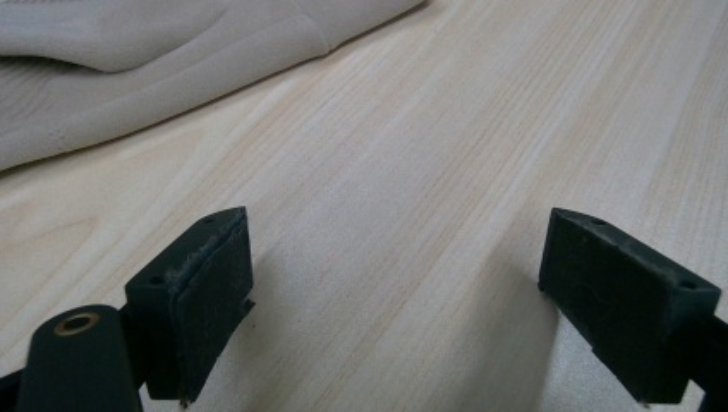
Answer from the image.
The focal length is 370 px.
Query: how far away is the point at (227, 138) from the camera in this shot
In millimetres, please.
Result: 128 millimetres.
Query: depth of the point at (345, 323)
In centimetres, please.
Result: 10.1 centimetres.
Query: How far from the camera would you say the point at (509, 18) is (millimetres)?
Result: 158 millimetres.
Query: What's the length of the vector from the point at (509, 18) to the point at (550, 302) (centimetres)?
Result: 12.1 centimetres.
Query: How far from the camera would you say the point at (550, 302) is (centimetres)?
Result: 10.4 centimetres.
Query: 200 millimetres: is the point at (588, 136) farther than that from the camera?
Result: No.
